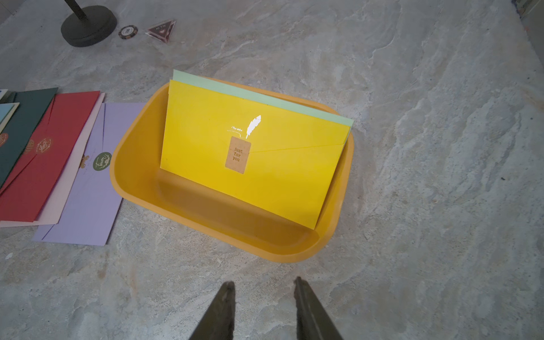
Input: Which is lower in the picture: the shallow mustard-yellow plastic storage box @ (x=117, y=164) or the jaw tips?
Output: The jaw tips
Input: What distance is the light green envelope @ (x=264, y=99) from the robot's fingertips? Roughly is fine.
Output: 17 centimetres
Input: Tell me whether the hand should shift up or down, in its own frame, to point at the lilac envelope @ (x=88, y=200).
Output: Down
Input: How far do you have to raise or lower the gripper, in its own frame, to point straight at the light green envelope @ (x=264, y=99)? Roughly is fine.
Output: Up 7 centimetres
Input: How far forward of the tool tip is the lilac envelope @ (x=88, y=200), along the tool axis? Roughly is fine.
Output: 16 centimetres
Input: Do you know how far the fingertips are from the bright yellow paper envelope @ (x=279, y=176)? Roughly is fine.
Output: 13 centimetres
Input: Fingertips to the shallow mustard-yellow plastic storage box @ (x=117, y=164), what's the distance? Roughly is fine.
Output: 19 centimetres
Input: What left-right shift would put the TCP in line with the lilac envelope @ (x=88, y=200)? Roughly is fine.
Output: Left 25 centimetres
